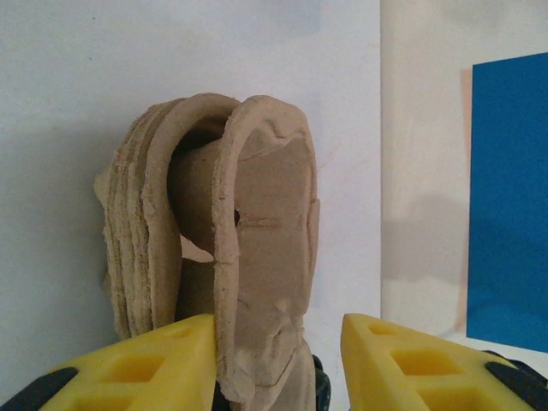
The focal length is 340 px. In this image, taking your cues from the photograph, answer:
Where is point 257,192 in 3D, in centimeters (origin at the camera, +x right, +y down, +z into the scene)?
(-0.8, -0.6, 15.5)

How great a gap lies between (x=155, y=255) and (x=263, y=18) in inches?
8.48

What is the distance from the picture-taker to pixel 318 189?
1.105 feet

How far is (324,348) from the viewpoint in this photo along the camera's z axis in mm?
359

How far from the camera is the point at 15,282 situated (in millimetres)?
119

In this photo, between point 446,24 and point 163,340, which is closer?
point 163,340

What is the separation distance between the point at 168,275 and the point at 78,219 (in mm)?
61

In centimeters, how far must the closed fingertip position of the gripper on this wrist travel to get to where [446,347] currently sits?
4.2

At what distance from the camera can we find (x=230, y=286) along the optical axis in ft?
0.30

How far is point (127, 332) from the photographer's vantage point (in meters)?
0.11

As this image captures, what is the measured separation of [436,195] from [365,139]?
6.67 inches

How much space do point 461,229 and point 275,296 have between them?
1.521 ft

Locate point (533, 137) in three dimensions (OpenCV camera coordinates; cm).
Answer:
(36.5, -9.5, 46.8)

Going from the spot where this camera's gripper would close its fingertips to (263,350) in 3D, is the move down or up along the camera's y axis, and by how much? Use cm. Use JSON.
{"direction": "down", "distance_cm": 2.4}

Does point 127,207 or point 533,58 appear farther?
point 533,58

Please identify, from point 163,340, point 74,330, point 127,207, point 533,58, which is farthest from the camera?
point 533,58

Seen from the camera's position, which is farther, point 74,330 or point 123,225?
point 74,330

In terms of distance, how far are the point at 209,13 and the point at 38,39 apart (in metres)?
0.10

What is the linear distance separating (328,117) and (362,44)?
6.51 inches

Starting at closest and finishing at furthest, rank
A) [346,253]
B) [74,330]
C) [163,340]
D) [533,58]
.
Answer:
1. [163,340]
2. [74,330]
3. [346,253]
4. [533,58]

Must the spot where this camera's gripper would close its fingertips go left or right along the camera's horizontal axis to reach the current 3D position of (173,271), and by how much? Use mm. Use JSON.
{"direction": "left", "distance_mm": 33}

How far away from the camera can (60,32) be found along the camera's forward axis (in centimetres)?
13.0

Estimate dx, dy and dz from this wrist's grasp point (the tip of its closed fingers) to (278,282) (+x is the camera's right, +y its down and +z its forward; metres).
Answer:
(0.000, 0.002, 0.067)

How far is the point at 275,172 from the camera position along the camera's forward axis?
151 millimetres

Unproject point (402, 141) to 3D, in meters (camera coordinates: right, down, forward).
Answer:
(0.213, -0.105, 0.557)

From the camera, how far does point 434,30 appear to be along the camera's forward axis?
0.52 meters

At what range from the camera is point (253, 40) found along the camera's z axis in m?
0.24
